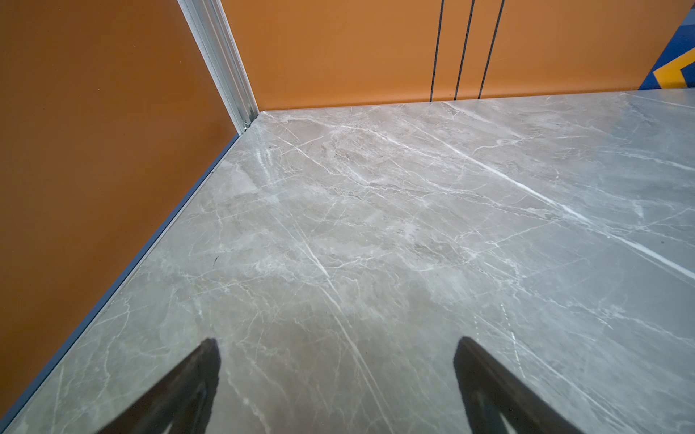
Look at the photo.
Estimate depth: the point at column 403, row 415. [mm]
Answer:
135mm
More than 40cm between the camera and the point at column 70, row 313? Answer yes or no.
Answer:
No
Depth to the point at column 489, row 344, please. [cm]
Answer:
15.1cm
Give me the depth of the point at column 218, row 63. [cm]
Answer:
40.1cm
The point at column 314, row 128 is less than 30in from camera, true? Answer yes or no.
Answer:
Yes
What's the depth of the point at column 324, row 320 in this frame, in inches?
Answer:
6.9in
